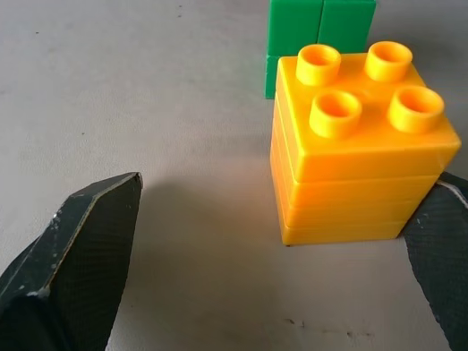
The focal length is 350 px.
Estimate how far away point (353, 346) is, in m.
0.08
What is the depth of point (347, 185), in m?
0.08
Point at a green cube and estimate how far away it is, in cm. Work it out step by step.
Location: (295, 11)
Endpoints: (269, 1), (322, 2)
Size in pixels = √((322 − 269)² + (2 − 1)²) = 53 px
Real size ≈ 1.6 cm
Depth = focal length × real size ÷ size in pixels = 350 × 1.6 ÷ 53 = 10.6 cm
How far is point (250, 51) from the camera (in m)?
0.15
